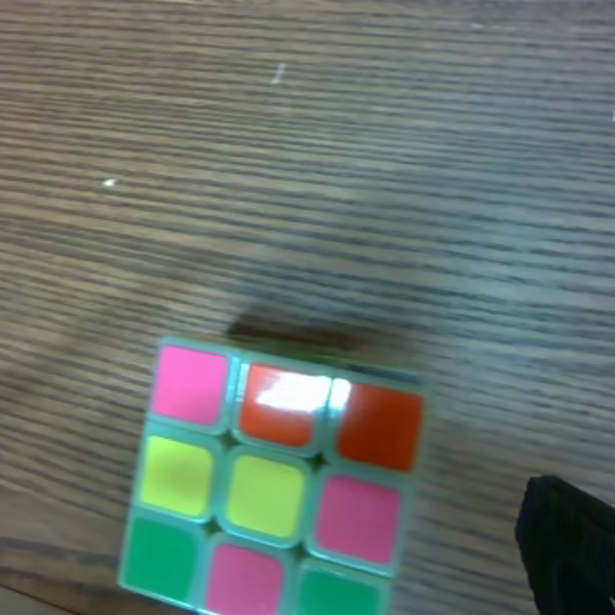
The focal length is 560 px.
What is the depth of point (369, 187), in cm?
16.3
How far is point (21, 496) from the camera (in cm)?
18.8
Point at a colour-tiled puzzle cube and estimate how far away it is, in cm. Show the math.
Pixel: (281, 445)
Endpoints: (139, 461), (409, 507)
Size in pixels = √((409 − 139)² + (507 − 461)²) = 274 px
Physical size ≈ 5.5 cm
Distance = focal length × physical size ÷ size in pixels = 560 × 5.5 ÷ 274 = 11.2 cm
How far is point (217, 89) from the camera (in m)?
0.176
